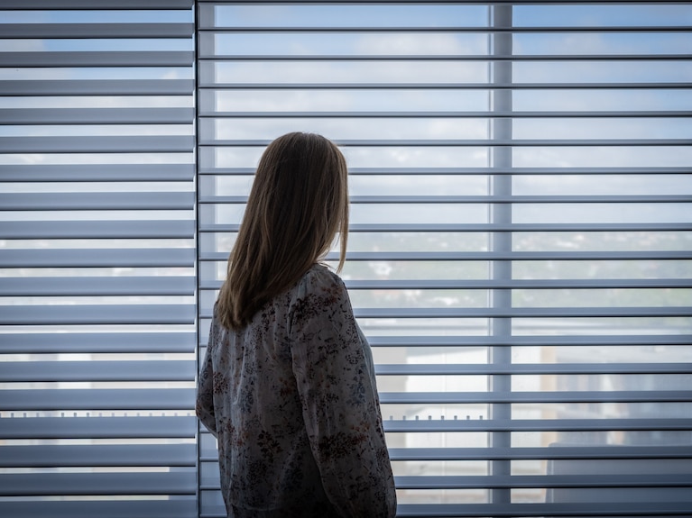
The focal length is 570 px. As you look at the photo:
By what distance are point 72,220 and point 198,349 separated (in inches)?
24.3

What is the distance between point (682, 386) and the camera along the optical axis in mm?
2036

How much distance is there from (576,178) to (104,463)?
6.16 ft

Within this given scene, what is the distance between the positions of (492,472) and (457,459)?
154 mm

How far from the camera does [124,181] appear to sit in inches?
74.5

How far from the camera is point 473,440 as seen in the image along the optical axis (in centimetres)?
197

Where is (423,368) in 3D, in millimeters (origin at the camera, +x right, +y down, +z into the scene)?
(260, 369, 1916)

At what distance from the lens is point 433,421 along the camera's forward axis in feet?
6.33

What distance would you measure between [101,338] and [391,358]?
38.6 inches

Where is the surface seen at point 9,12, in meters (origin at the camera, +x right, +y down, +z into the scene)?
(-1.17, -0.86, 1.95)

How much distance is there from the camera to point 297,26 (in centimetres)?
198

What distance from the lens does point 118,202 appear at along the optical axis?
190cm

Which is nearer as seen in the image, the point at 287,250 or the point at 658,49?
the point at 287,250

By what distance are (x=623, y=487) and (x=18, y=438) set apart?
2042mm

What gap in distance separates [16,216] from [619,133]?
2.10 m

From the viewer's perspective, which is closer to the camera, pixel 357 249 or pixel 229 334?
pixel 229 334

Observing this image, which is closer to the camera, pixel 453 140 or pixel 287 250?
pixel 287 250

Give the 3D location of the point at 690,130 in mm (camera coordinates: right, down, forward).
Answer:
(1220, -457, 2050)

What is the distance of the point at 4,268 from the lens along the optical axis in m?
1.89

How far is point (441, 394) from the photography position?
1941mm

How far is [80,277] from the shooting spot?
1.90m
